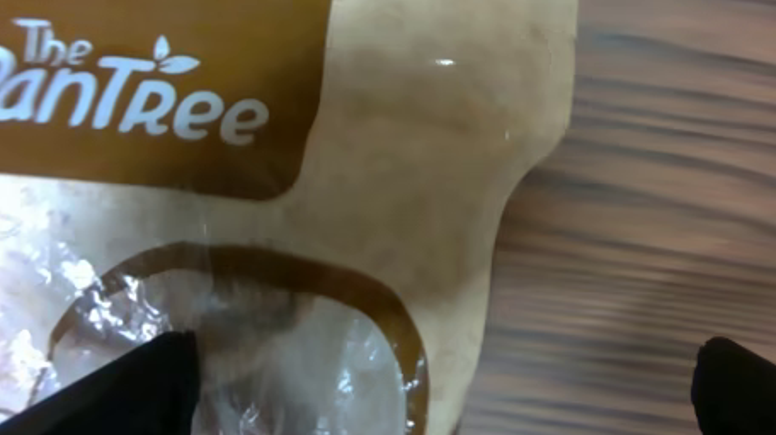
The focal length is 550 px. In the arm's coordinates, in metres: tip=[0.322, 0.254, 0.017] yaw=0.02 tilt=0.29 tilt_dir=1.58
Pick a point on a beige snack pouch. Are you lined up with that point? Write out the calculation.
Beige snack pouch: pixel (242, 72)
Spot straight below the gripper: (450, 306)
Offset right in the picture ~ -0.039 m
Offset up in the picture ~ 0.050 m
Picture right, in the arm's axes = (cos(yaw), sin(yaw)) = (cos(0.02), sin(0.02)) = (1.000, 0.020)
Picture up, in the arm's axes = (-sin(yaw), cos(yaw)) = (-0.020, 1.000)
Move = offset right * picture right + offset up * picture up = -0.039 * (1.000, 0.020) + 0.050 * (-0.020, 1.000) = (-0.040, 0.049) m
Goal = tip + move = (0.322, 0.254) + (-0.040, 0.049) = (0.282, 0.303) m
Length of the move = sqrt((-0.040)**2 + 0.049**2) = 0.063 m
Lined up (within 0.02 m)? 0.063 >= 0.02, so no
